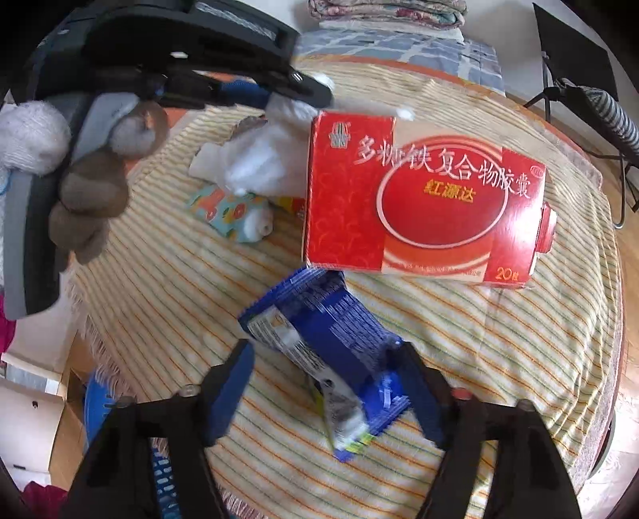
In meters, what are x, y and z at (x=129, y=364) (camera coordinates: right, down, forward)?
(-0.151, 0.068, 0.142)

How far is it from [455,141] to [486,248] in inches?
2.26

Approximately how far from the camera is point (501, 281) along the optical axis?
114 millimetres

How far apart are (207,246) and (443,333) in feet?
0.555

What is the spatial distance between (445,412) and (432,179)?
0.319 ft

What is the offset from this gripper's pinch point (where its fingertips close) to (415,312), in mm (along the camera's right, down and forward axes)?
(52, -17, 2)

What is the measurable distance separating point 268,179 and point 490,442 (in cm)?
19.2

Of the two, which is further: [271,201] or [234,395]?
[271,201]

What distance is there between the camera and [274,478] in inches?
4.09

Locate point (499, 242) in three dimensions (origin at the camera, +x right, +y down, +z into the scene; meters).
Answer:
(0.095, -0.019, 0.106)

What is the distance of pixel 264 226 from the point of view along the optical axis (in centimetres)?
15.0

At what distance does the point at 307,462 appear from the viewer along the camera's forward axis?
0.107m

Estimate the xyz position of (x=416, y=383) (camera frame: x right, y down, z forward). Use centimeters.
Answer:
(3.7, 4.0, 8.3)

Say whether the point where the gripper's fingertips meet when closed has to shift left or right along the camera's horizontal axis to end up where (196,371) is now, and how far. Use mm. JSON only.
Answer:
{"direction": "left", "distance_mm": 81}

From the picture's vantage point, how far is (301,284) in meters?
0.125

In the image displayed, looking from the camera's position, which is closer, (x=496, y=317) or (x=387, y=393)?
(x=387, y=393)

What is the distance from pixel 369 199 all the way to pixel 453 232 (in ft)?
0.148

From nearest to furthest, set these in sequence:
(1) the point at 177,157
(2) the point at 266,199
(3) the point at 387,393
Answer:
(3) the point at 387,393
(2) the point at 266,199
(1) the point at 177,157

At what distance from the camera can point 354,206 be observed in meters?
0.108

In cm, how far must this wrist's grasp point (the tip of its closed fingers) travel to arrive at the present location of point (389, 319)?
3.9

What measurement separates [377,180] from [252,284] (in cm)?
9.7

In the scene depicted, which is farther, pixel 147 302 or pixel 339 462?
pixel 147 302

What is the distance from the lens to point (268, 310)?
0.121m

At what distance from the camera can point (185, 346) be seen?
0.143 metres

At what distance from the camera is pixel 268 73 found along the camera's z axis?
0.300 ft

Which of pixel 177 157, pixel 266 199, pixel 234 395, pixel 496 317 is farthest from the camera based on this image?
pixel 177 157

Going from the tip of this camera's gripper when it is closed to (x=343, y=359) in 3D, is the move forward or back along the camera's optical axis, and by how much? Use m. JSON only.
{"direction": "back", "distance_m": 0.021}
